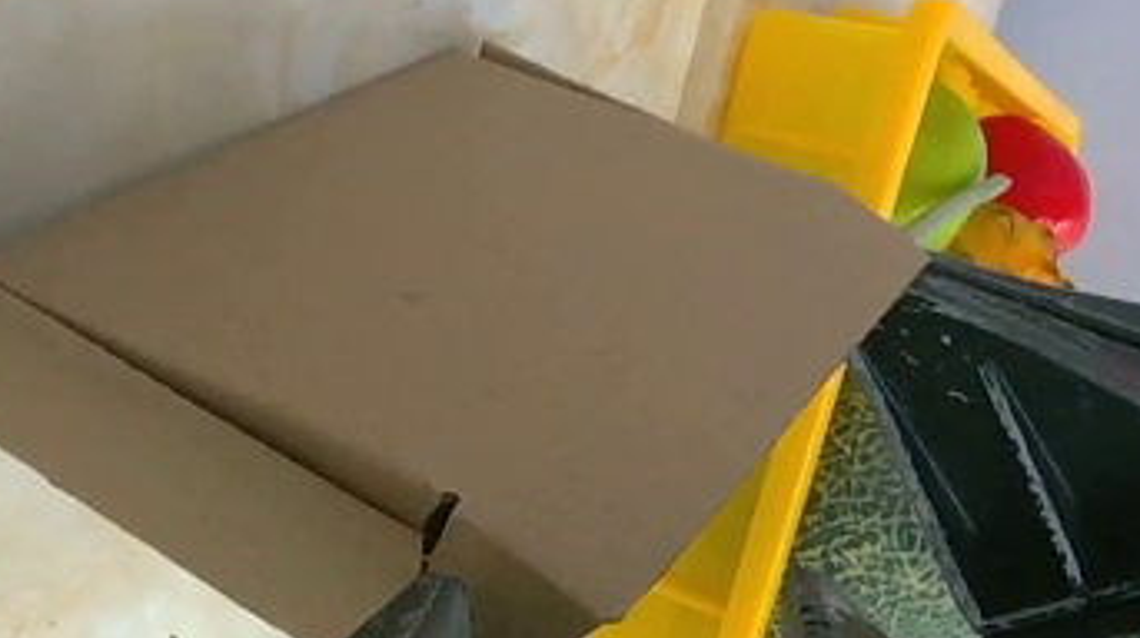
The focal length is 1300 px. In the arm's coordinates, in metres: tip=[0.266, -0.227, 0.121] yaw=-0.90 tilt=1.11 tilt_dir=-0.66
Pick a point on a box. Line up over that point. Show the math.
Box: at (480, 320)
Going straight down, the gripper lands at: (387, 520)
Error right in the picture ≈ 0.035 m
Error up in the picture ≈ 0.007 m
Picture right, in the arm's axes = (cos(yaw), sin(yaw)) = (cos(-0.90), sin(-0.90)) = (0.622, -0.783)
Picture up, in the arm's axes = (-sin(yaw), cos(yaw)) = (0.783, 0.622)
Move = error right × picture right + error up × picture up = 0.035 × (0.622, -0.783) + 0.007 × (0.783, 0.622) = (0.027, -0.023) m
Target = tip + move = (0.266, -0.227) + (0.027, -0.023) = (0.293, -0.250) m
Distance to move = √(0.027² + (-0.023)²) = 0.035 m
Lined up to begin with (within 0.02 m)? 0.035 ≥ 0.02, so no
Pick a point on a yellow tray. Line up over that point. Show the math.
Yellow tray: at (829, 101)
Going straight down, the gripper lands at: (387, 520)
Error right in the picture ≈ 0.260 m
Error up in the picture ≈ -0.053 m (as if seen from straight overhead; perspective puts the point's pixel above the landing spot)
Picture right, in the arm's axes = (cos(yaw), sin(yaw)) = (cos(-0.90), sin(-0.90)) = (0.622, -0.783)
Picture up, in the arm's axes = (-sin(yaw), cos(yaw)) = (0.783, 0.622)
Move = error right × picture right + error up × picture up = 0.260 × (0.622, -0.783) + (-0.053) × (0.783, 0.622) = (0.120, -0.237) m
Target = tip + move = (0.266, -0.227) + (0.120, -0.237) = (0.386, -0.464) m
Distance to move = √(0.120² + (-0.237)²) = 0.266 m
Lined up to begin with (within 0.02 m)? 0.266 ≥ 0.02, so no
